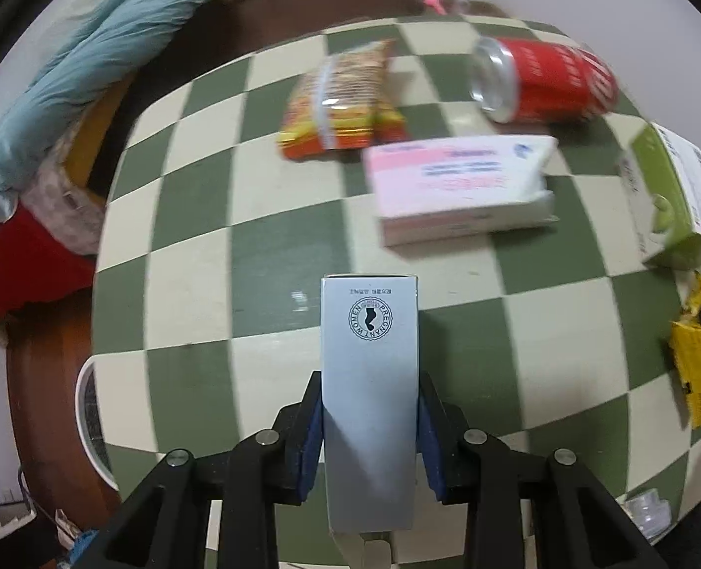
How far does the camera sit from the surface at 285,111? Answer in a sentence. The surface at 285,111 lies at roughly 8.7 inches from the camera.
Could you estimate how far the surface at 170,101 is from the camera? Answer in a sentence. From where the picture was taken, the surface at 170,101 is about 10.6 inches away.
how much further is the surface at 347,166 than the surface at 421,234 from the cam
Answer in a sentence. Measured from the camera, the surface at 347,166 sits behind the surface at 421,234 by 1.2 inches.
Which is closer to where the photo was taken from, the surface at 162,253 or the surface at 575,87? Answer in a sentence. Of the two, the surface at 162,253 and the surface at 575,87, the one nearest the camera is the surface at 575,87.
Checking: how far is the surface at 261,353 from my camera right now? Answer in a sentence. The z-distance from the camera to the surface at 261,353 is 6.7 inches.
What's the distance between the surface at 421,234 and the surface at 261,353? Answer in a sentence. The surface at 421,234 and the surface at 261,353 are 4.5 inches apart.
